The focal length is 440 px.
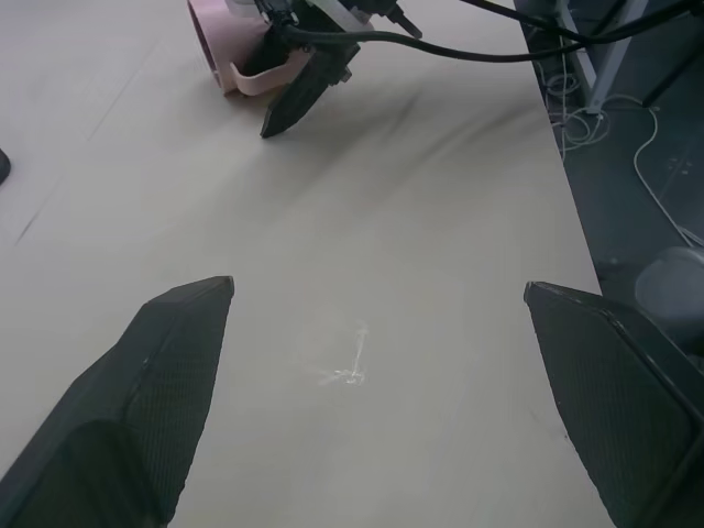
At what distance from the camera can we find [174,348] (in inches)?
2.69

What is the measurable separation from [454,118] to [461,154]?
1.35 inches

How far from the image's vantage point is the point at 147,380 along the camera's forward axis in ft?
0.202

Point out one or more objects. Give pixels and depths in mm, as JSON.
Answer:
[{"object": "pale pink ribbed mug", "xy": [220, 44], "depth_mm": 304}]

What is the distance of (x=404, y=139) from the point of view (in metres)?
0.312

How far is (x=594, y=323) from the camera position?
0.075m

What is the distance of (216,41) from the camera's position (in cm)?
30.2

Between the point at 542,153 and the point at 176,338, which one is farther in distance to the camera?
the point at 542,153

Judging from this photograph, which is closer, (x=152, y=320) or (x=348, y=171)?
(x=152, y=320)

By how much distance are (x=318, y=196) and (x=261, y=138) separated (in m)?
0.073

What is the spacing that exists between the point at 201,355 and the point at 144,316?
1.3cm

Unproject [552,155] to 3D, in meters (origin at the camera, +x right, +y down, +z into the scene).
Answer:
(0.142, -0.078, 0.306)

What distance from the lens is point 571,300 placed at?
0.084m

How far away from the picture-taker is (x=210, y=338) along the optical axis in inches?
3.35

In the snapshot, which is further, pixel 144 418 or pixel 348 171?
pixel 348 171

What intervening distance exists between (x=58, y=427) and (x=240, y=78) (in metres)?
0.306

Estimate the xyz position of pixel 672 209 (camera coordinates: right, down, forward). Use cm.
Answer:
(72.9, -12.8, 97.3)

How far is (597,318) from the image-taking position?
75 millimetres
